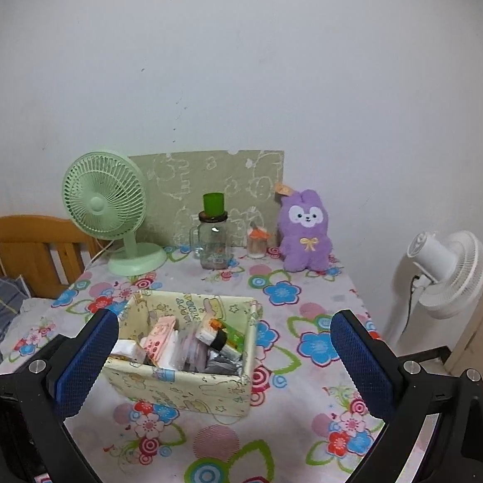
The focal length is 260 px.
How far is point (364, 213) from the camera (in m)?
0.701
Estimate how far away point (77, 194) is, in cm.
50.9
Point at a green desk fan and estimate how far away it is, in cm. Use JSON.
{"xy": [104, 194], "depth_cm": 50.2}
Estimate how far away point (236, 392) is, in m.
0.251
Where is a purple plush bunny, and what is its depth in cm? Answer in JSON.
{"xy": [305, 245], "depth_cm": 60.5}
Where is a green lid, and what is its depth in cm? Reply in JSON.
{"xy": [213, 202], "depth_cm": 59.6}
